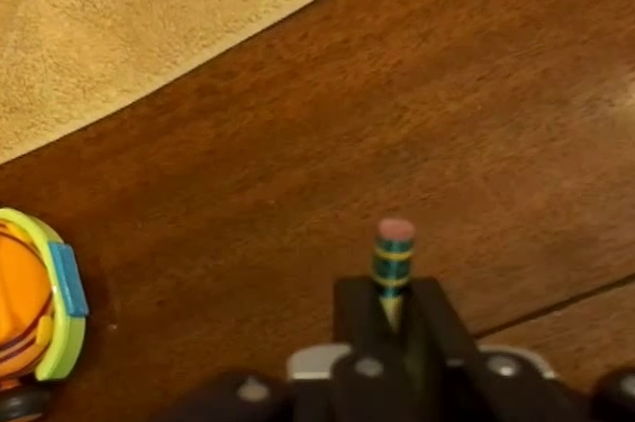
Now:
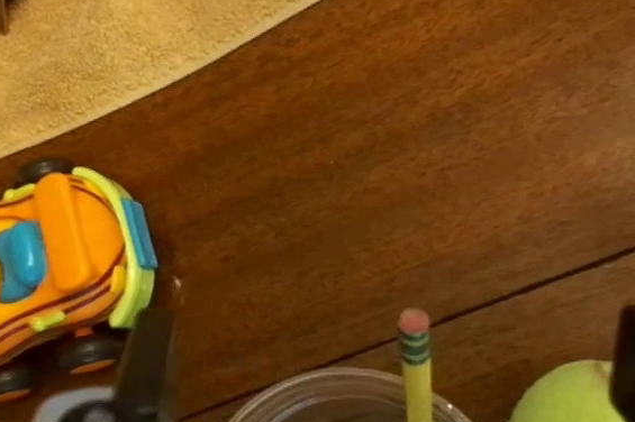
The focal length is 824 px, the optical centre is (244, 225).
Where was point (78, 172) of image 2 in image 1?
[2, 214]
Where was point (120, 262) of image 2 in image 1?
[47, 311]
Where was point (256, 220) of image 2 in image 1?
[194, 263]
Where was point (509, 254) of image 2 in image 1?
[457, 300]
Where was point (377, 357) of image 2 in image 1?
hidden
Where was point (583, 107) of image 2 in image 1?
[531, 146]
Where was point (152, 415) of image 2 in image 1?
on the gripper
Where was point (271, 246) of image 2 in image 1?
[209, 290]
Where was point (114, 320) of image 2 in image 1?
[41, 372]
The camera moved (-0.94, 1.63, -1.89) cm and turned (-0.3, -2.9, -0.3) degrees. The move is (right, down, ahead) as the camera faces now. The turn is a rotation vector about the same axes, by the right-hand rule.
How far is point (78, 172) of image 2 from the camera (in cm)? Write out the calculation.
Same point in image 1: (2, 214)
Lens distortion: small
With the camera's turn undone = (2, 214) rotated by (0.3, 2.9, 0.3) degrees = (47, 209)
Shift in y = 209 - 172 = 37 px
Pixels from centre = 209 - 225 = -16 px
Depth = (focal length · move down - pixels from centre · move ahead) / shift = (824 · 1.63 - (-16) · (-1.89)) / 37 = (1343.12 - 30.24) / 37 = 1312.88 / 37 = 35.5 cm
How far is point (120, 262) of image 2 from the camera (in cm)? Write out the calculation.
Same point in image 1: (47, 311)
Lens distortion: small
With the camera's turn undone = (47, 311) rotated by (0.3, 2.9, 0.3) degrees = (90, 305)
Shift in y = 305 - 262 = 43 px
Pixels from centre = 305 - 225 = 80 px
Depth = (focal length · move down - pixels from centre · move ahead) / shift = (824 · 1.63 - 80 · (-1.89)) / 43 = (1343.12 - (-151.2)) / 43 = 1494.32 / 43 = 34.8 cm
